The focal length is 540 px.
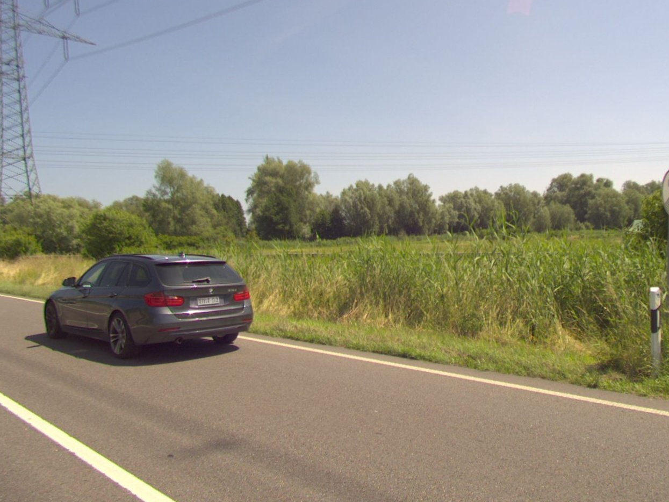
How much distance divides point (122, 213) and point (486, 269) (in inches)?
1452

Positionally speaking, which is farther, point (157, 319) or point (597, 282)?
point (597, 282)

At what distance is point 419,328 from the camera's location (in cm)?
1001

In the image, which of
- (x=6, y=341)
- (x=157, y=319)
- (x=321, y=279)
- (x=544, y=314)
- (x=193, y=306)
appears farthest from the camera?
(x=321, y=279)

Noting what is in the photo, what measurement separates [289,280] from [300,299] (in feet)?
1.02

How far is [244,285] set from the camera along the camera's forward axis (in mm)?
6728

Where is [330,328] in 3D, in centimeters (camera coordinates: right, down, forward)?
(-6, 137, 981)

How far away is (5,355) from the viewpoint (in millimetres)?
8486

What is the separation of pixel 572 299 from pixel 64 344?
8.70 m

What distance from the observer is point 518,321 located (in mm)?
8896

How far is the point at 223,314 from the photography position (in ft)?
21.2

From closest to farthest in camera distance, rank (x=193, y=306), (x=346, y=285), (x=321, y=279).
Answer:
(x=193, y=306), (x=346, y=285), (x=321, y=279)

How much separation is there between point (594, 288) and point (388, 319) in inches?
156

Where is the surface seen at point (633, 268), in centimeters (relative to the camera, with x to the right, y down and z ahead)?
(494, 28, 840)

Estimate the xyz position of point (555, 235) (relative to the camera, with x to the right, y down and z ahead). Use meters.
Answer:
(4.13, -0.28, 9.63)

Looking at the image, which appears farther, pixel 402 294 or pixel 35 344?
pixel 402 294

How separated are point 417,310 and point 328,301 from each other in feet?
6.44

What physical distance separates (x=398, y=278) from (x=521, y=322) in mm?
2969

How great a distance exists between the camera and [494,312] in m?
9.10

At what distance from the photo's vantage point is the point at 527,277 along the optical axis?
364 inches

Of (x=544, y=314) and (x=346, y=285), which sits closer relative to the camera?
(x=544, y=314)

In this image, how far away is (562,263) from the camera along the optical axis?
9.00 meters

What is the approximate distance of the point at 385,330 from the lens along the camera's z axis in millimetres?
8914
